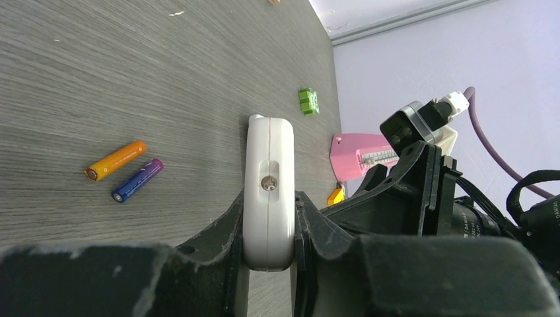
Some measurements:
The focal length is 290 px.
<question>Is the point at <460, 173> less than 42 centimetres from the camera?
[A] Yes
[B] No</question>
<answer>[A]</answer>
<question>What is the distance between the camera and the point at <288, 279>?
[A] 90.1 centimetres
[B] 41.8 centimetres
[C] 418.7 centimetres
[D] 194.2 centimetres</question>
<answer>[B]</answer>
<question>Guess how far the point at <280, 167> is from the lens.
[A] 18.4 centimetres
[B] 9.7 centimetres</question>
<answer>[B]</answer>
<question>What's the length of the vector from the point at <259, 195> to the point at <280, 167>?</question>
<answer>1.2 centimetres</answer>
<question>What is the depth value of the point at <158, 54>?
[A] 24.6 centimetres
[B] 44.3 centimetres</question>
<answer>[A]</answer>
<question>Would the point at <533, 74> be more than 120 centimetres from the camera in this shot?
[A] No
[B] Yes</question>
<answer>[A]</answer>
